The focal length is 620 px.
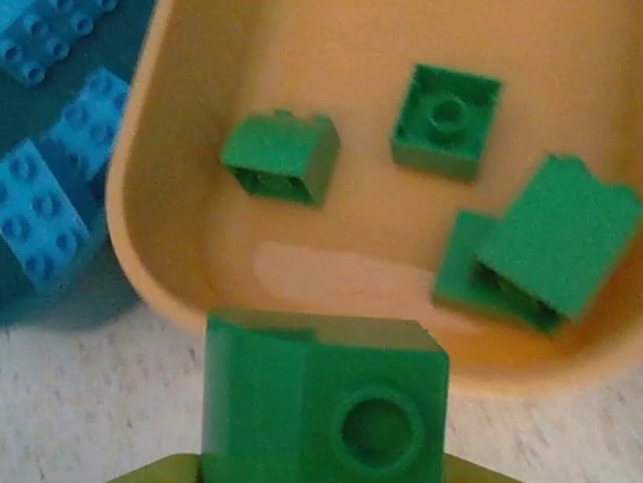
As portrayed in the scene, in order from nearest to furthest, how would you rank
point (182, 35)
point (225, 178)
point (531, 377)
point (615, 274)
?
1. point (531, 377)
2. point (615, 274)
3. point (182, 35)
4. point (225, 178)

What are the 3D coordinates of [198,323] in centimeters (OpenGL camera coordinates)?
(-3.3, -2.2, -16.4)

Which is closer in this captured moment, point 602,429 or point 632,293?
point 632,293

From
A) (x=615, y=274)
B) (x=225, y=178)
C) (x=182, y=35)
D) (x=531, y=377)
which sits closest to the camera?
(x=531, y=377)

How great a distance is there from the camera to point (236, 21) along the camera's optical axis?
0.241 m

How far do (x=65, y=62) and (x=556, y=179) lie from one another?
0.230 m

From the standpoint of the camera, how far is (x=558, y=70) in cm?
23.3

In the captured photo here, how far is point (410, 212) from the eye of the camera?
0.229m

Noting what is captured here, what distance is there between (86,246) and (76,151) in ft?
0.266

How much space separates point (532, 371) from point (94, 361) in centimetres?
17.2

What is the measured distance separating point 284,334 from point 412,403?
17mm

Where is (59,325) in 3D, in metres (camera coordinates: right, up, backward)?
(-0.094, -0.030, -0.217)

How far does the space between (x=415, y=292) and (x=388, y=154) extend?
0.054 m

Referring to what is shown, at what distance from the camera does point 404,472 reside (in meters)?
0.069

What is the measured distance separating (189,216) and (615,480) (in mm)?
165

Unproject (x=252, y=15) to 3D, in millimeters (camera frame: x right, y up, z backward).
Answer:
(-28, 92, -252)

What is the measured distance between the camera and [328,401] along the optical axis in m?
0.069

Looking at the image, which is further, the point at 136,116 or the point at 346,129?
the point at 346,129

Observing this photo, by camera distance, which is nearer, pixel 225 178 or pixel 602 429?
pixel 602 429

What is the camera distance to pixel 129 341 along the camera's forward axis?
244 millimetres

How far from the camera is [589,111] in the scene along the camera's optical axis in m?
0.226

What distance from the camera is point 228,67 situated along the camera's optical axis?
23.9cm

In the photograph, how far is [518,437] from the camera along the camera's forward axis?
0.670 ft
